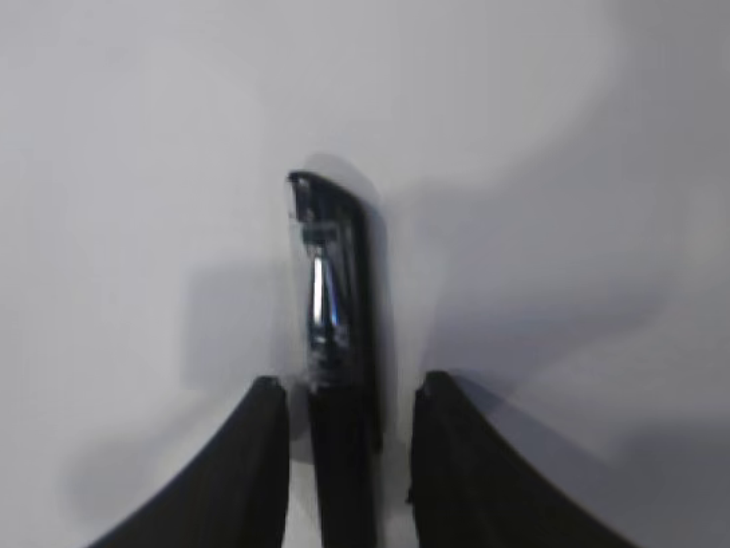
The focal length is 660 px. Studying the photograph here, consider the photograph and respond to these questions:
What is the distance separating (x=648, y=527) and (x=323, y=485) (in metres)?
0.057

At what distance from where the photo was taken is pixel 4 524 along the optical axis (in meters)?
0.136

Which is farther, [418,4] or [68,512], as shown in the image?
[68,512]

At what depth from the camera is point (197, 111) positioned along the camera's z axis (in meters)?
0.116

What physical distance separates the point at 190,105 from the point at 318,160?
0.082 ft

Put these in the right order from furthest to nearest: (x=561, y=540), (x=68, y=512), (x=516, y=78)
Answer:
1. (x=68, y=512)
2. (x=516, y=78)
3. (x=561, y=540)

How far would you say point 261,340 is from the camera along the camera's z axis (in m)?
0.122

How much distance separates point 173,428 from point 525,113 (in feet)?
0.284

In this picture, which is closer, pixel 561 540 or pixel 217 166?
pixel 561 540

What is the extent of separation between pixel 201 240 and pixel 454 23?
0.191 ft

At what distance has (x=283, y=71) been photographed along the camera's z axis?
11.3 cm

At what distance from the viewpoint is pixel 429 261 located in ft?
0.378

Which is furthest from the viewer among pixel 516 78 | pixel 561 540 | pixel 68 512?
pixel 68 512

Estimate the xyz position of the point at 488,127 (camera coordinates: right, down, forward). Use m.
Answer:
(0.021, -0.025, 0.110)

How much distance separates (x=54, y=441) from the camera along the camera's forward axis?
13.1 cm

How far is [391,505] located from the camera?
124 mm

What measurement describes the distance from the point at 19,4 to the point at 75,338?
0.062 m

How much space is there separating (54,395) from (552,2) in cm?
11.6

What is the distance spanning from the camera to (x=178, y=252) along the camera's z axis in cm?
12.1

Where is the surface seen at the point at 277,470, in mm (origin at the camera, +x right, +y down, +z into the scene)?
(-14, 31, 104)

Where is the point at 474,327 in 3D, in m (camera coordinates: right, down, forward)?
(0.019, 0.009, 0.116)

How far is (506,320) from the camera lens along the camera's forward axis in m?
0.115
